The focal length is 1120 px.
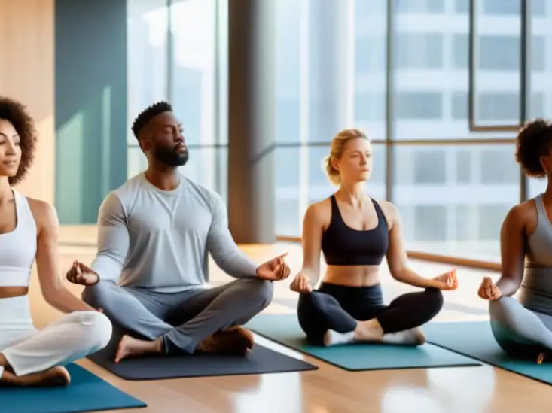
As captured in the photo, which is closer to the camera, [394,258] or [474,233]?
[394,258]

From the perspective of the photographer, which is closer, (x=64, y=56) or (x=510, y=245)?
(x=510, y=245)

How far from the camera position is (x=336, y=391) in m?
3.60

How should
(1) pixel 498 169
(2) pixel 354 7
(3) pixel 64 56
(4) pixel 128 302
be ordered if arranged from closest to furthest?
(4) pixel 128 302
(1) pixel 498 169
(2) pixel 354 7
(3) pixel 64 56

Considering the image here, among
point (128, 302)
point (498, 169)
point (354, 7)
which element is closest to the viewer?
point (128, 302)

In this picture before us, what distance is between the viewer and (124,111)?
1197 centimetres

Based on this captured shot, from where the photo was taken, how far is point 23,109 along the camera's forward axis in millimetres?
3793

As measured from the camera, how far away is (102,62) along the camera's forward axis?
11826 mm

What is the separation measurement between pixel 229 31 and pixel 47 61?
248 centimetres

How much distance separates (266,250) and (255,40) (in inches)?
73.3

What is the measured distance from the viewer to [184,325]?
421cm

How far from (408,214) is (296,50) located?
2.10 m

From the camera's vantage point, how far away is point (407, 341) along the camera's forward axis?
14.8 feet

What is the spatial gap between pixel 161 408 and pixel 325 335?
1.26m

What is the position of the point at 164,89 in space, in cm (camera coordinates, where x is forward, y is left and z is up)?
(1148, 114, 119)

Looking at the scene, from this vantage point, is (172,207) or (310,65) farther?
(310,65)

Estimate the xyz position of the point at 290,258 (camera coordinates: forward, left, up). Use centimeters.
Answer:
(851, -11, -39)

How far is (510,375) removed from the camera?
389 centimetres

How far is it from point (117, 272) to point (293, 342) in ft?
2.70

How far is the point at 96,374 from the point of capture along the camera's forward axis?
154 inches

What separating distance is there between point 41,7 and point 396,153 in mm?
4181

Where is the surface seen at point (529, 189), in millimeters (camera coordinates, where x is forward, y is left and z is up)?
(7851, -1779, 116)

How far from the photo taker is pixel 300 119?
10.4 metres
